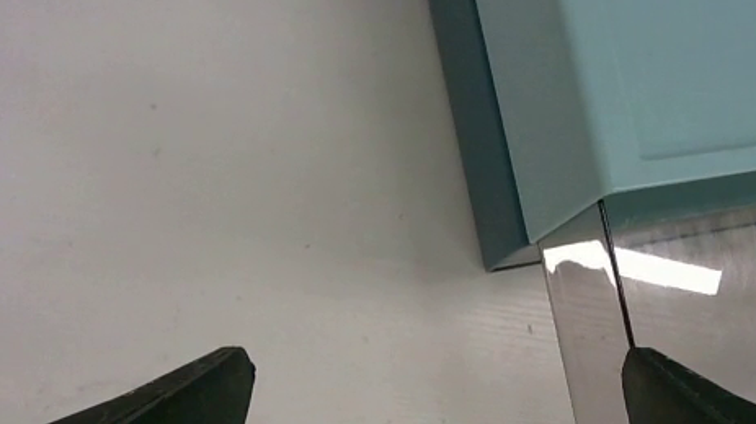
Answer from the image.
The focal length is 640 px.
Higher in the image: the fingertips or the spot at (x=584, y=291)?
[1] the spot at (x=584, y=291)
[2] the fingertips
1

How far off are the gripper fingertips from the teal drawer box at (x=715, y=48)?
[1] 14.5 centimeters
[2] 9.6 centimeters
1

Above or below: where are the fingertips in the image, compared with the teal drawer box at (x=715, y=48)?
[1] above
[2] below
2

